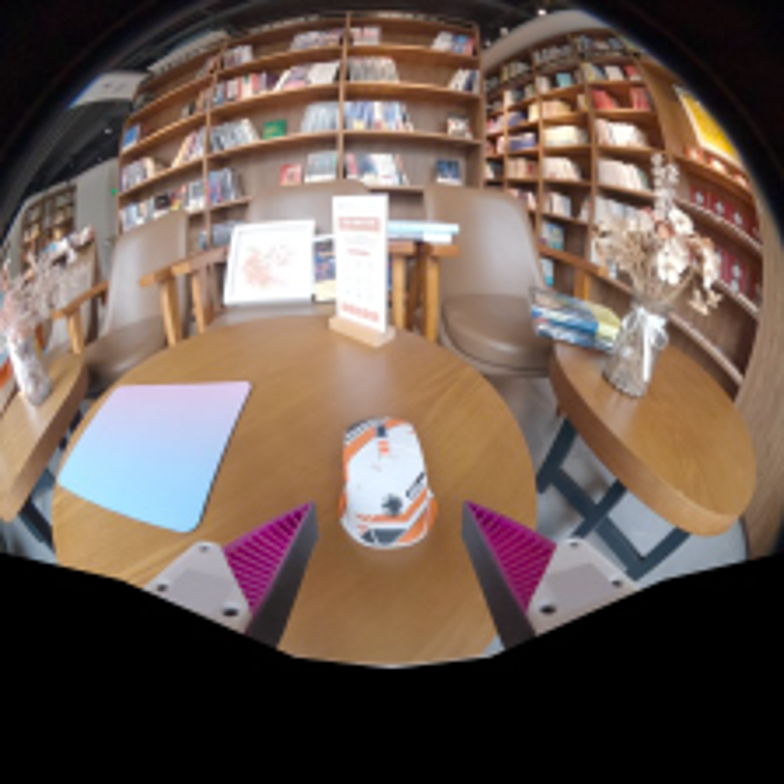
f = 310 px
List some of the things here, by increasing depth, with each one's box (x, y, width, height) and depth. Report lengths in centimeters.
1. glass vase: [602, 294, 70, 102], 30.7 cm
2. white sign stand: [329, 196, 67, 150], 36.8 cm
3. book: [528, 287, 92, 56], 47.5 cm
4. book: [532, 318, 84, 36], 48.6 cm
5. brown leather chair: [192, 178, 176, 151], 85.8 cm
6. white framed picture: [224, 220, 91, 84], 85.9 cm
7. book: [315, 234, 21, 67], 87.8 cm
8. brown leather chair: [424, 186, 129, 188], 100.0 cm
9. book: [280, 164, 24, 22], 154.5 cm
10. book: [434, 158, 28, 28], 154.5 cm

